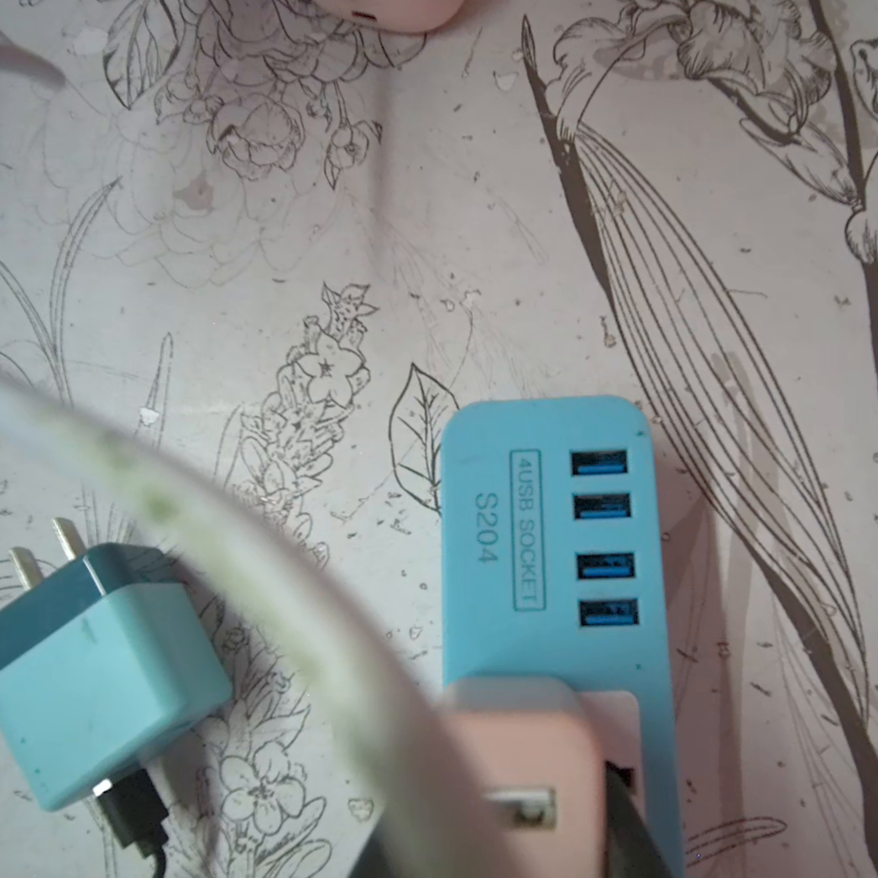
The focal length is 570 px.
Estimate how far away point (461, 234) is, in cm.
17.4
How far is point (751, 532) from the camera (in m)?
0.15
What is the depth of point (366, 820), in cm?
14.6
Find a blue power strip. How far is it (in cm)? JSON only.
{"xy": [551, 520], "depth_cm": 12.6}
